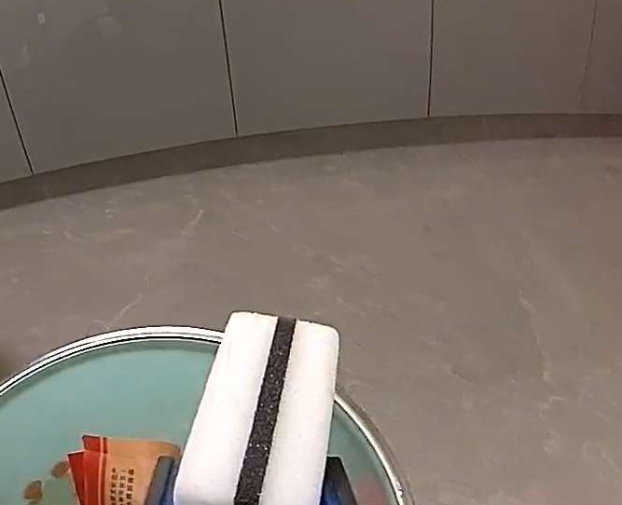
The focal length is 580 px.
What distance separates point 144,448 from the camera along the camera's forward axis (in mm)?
262

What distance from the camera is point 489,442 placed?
2.205ft

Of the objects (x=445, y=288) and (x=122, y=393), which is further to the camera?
(x=445, y=288)

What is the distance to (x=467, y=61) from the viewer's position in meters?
1.13

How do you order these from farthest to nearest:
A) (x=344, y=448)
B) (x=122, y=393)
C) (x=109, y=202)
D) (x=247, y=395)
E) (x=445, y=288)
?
(x=109, y=202) > (x=445, y=288) > (x=122, y=393) > (x=344, y=448) > (x=247, y=395)

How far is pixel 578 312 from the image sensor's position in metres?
0.85

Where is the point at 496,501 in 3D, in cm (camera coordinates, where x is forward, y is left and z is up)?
(60.5, -22.5, -28.2)

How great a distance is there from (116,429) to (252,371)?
0.18m

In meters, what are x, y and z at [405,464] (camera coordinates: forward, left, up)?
(0.651, -0.117, -0.250)

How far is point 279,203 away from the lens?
1085 millimetres

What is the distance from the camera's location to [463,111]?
3.961 feet

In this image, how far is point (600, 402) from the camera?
71.2 centimetres

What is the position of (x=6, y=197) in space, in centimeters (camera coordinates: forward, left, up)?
(109.7, 63.7, 13.5)

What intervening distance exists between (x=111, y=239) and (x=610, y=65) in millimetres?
1176

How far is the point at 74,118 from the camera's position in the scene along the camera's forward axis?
103.2cm

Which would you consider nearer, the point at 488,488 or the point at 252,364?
the point at 252,364

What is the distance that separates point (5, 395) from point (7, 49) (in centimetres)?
91.4

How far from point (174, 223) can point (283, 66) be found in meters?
0.37

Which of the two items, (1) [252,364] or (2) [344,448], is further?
(2) [344,448]

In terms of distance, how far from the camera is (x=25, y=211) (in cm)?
111.3

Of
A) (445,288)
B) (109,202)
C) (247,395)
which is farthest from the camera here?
(109,202)

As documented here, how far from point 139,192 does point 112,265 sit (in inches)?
9.05

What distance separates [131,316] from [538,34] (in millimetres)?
998
